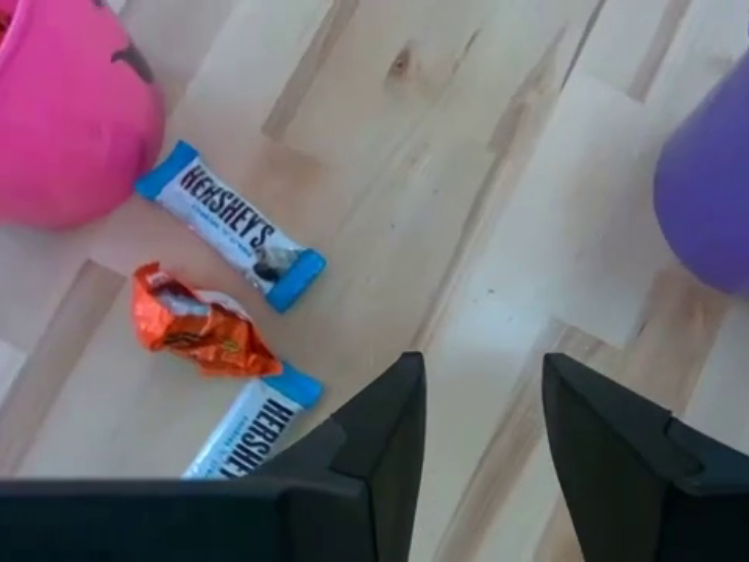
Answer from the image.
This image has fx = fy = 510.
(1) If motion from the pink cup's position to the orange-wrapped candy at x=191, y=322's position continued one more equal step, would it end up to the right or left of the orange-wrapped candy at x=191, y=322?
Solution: Right
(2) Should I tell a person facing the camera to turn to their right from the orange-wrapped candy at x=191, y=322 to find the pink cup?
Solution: Yes
